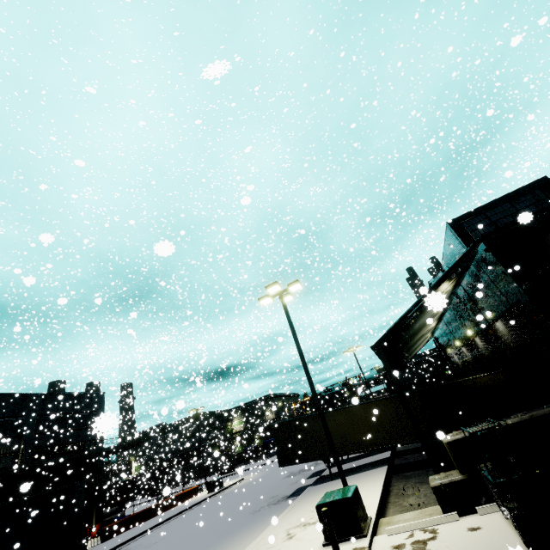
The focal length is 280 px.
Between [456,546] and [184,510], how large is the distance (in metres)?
28.6

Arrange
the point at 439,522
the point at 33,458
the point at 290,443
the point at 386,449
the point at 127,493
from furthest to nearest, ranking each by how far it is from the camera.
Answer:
the point at 127,493, the point at 33,458, the point at 386,449, the point at 290,443, the point at 439,522

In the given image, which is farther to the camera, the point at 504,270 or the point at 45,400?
the point at 45,400

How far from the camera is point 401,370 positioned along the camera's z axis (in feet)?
240

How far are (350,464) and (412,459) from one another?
461 centimetres

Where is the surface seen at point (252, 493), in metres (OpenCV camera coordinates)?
(-2.02, 19.44, 24.44)

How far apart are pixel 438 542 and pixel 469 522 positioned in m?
1.27

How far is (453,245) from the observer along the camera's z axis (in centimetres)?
1603

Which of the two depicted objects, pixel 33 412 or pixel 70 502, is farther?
pixel 33 412

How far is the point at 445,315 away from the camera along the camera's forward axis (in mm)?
22984

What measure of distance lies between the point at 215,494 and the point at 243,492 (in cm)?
679

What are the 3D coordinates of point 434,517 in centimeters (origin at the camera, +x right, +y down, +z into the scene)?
(482, 734, 831)

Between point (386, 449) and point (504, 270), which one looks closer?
point (504, 270)

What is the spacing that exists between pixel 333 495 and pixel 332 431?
9.31 meters

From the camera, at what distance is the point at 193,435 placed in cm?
7538

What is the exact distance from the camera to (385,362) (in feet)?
37.6

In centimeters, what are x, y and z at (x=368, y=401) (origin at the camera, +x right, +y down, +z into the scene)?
(621, 844, 1831)

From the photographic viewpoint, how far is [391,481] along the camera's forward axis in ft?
50.1

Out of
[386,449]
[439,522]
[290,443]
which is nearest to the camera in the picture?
[439,522]

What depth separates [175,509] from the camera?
28.8 m

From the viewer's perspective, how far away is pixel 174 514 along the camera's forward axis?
83.7 ft

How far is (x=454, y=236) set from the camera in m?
15.4

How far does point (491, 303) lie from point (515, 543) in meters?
10.3
